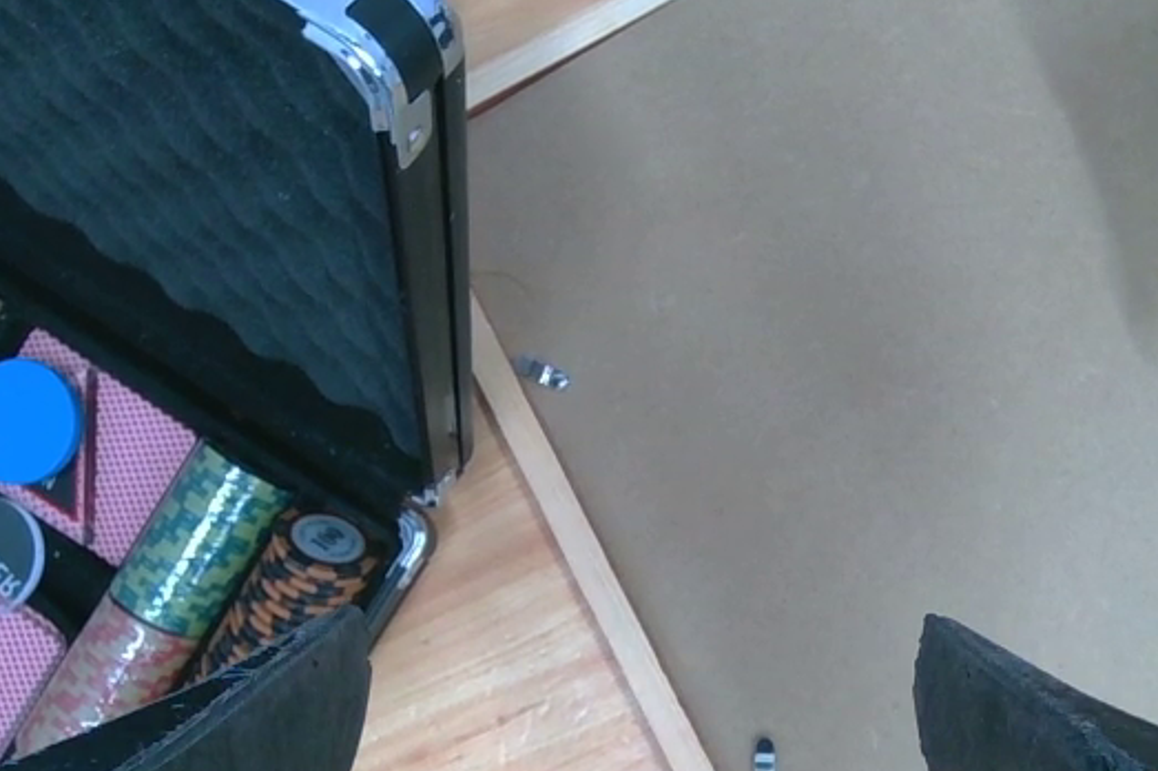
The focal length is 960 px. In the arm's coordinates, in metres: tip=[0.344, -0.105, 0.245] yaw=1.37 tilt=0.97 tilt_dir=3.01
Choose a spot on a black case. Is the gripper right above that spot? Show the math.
Black case: at (162, 151)
Spot straight below the gripper: (699, 612)
Gap right in the image ≈ -0.146 m
Gap up in the image ≈ 0.131 m
Image right, in the arm's axes = (cos(yaw), sin(yaw)) = (cos(1.37), sin(1.37)) = (0.199, 0.980)
Image up, in the arm's axes = (-sin(yaw), cos(yaw)) = (-0.980, 0.199)
Move = gap right × image right + gap up × image up = -0.146 × (0.199, 0.980) + 0.131 × (-0.980, 0.199) = (-0.157, -0.117) m
Target = tip + move = (0.344, -0.105) + (-0.157, -0.117) = (0.187, -0.222) m
Distance to move = √((-0.157)² + (-0.117)²) = 0.196 m
Lined up (within 0.02 m)? 0.196 ≥ 0.02, so no
